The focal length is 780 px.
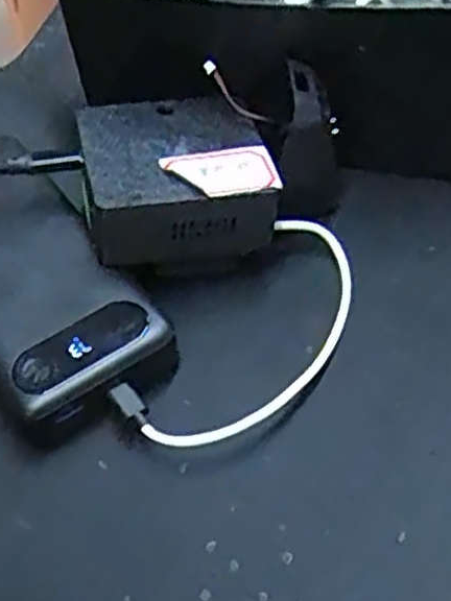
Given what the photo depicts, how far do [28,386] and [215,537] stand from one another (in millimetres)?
92

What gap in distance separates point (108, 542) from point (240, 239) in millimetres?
142

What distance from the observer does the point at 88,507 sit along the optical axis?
29.1 centimetres

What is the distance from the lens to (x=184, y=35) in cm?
35.8

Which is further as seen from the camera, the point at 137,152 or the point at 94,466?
the point at 137,152

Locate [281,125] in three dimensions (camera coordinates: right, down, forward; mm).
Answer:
(24, -75, 347)

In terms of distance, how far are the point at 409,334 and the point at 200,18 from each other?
0.165 meters

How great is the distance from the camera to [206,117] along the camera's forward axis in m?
0.360

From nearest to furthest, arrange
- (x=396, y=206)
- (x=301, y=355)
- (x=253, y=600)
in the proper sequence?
1. (x=253, y=600)
2. (x=301, y=355)
3. (x=396, y=206)

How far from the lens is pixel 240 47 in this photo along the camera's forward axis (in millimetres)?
346

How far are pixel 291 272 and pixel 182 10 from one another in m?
0.125

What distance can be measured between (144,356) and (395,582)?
128 millimetres

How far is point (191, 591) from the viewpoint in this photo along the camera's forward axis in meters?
0.268

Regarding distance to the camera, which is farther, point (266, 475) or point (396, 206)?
point (396, 206)

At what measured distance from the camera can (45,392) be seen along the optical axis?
0.293m

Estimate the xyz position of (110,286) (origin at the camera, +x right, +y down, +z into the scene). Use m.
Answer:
(-0.049, -0.005, 0.326)

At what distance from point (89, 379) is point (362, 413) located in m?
0.110

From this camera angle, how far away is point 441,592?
10.33 inches

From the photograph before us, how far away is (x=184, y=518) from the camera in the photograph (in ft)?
0.938

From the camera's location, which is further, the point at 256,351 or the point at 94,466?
the point at 256,351

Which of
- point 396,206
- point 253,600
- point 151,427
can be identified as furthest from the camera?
point 396,206

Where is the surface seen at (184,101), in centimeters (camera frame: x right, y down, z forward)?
(-1.9, -9.0, 36.4)

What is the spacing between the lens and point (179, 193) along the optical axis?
1.042ft
